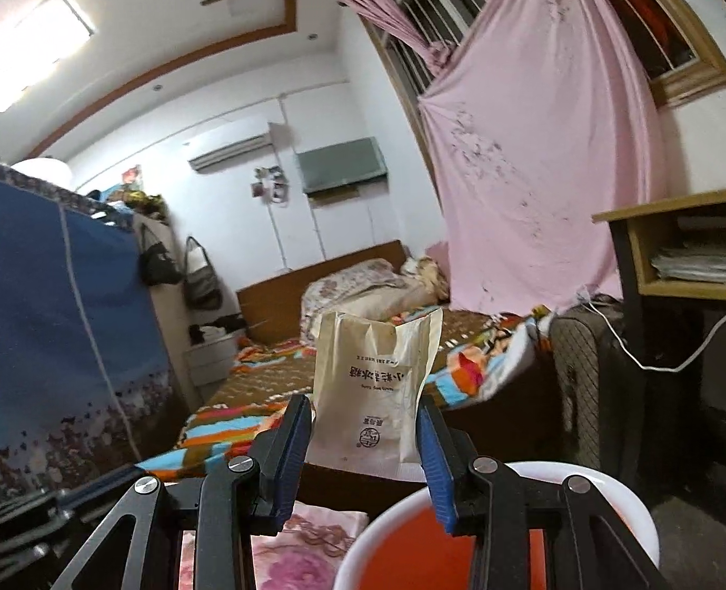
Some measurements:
Is the point at (459, 382) or the point at (378, 562) the nearer one? The point at (378, 562).
So how far away from us is the point at (309, 158) in this picture? No need to be exact. 2.6 metres.
Under 6 metres from the camera, the point at (398, 244)? True or false? True.
Tell me the distance between the camera and the point at (398, 102). No need to be exact. 1.9 metres.
Please report the distance between the lens and the point at (403, 220). No need to be exact. 2.6 metres.
Can you estimate how far the point at (378, 562) is from the point at (459, 382)? No need to be exact. 0.5 metres.
